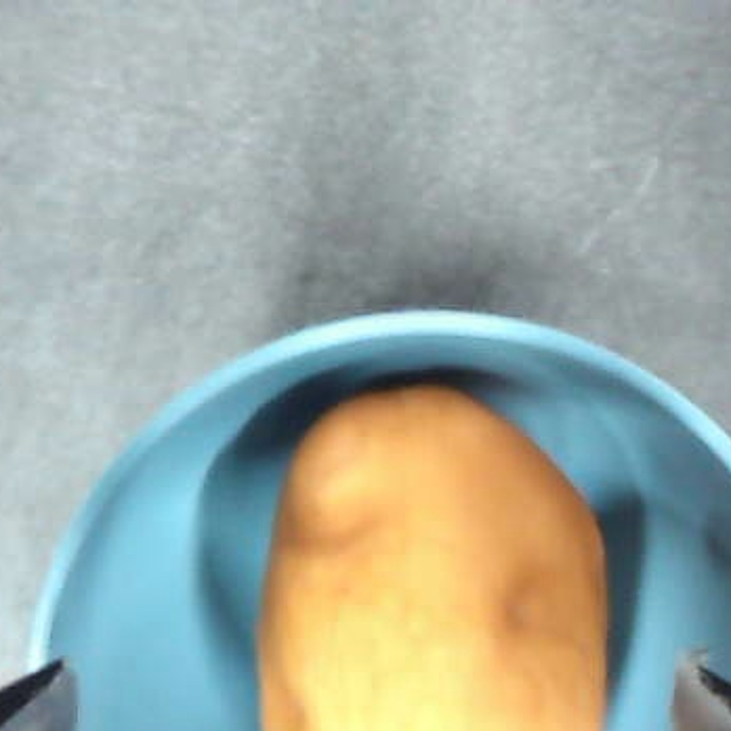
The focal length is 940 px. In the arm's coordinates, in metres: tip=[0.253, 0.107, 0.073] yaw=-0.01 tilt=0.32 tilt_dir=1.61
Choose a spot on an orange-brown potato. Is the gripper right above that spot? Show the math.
Orange-brown potato: at (431, 660)
Spot straight below the gripper: (387, 682)
Offset right in the image: about 0.006 m
Offset up in the image: about 0.003 m
Image right, in the arm's axes = (cos(yaw), sin(yaw)) = (cos(-0.01), sin(-0.01)) = (1.000, -0.010)
Image up, in the arm's axes = (-sin(yaw), cos(yaw)) = (0.010, 1.000)
Move = offset right * image right + offset up * image up = 0.006 * (1.000, -0.010) + 0.003 * (0.010, 1.000) = (0.006, 0.003) m
Goal = tip + move = (0.253, 0.107) + (0.006, 0.003) = (0.259, 0.110) m
Length of the move = sqrt(0.006^2 + 0.003^2) = 0.007 m
Lined up (within 0.02 m)? 0.007 < 0.02, so yes
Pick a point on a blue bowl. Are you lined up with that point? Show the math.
Blue bowl: at (131, 692)
Spot straight below the gripper: (387, 682)
Offset right in the image: about -0.045 m
Offset up in the image: about -0.009 m
Image right, in the arm's axes = (cos(yaw), sin(yaw)) = (cos(-0.01), sin(-0.01)) = (1.000, -0.010)
Image up, in the arm's axes = (-sin(yaw), cos(yaw)) = (0.010, 1.000)
Move = offset right * image right + offset up * image up = -0.045 * (1.000, -0.010) + (-0.009) * (0.010, 1.000) = (-0.045, -0.009) m
Goal = tip + move = (0.253, 0.107) + (-0.045, -0.009) = (0.208, 0.098) m
Length of the move = sqrt((-0.045)^2 + (-0.009)^2) = 0.046 m
Lined up (within 0.02 m)? 0.046 >= 0.02, so no
